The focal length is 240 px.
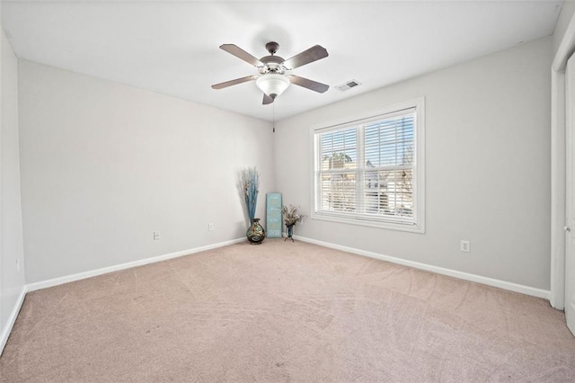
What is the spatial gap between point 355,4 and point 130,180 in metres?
3.35

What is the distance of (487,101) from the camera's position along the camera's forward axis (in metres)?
2.57

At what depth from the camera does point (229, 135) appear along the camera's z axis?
14.6 ft

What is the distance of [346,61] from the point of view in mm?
2684

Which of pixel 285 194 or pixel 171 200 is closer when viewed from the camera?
pixel 171 200

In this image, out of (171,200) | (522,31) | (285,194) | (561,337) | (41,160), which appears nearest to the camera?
(561,337)

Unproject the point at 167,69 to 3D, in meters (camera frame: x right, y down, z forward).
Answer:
(-1.44, -1.46, 2.83)

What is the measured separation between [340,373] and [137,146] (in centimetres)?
357

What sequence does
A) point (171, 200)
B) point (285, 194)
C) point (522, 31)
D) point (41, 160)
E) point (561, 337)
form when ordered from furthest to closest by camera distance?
point (285, 194) → point (171, 200) → point (41, 160) → point (522, 31) → point (561, 337)

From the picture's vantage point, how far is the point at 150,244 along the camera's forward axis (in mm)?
3469

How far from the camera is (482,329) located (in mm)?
1827

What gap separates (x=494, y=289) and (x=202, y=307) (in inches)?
117

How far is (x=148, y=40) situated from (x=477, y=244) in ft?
13.2

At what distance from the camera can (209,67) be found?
9.09ft

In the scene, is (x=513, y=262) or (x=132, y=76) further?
(x=132, y=76)

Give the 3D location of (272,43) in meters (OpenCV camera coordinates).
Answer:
(-0.14, -1.41, 2.25)

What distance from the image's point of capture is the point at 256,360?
1.54m

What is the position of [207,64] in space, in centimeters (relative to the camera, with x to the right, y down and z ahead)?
(-92, -145, 269)

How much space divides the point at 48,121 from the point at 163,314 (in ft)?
8.44

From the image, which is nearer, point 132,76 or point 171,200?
point 132,76

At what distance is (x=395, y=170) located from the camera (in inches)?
134

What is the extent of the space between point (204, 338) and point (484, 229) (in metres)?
3.01

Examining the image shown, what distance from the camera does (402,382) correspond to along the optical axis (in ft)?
4.42
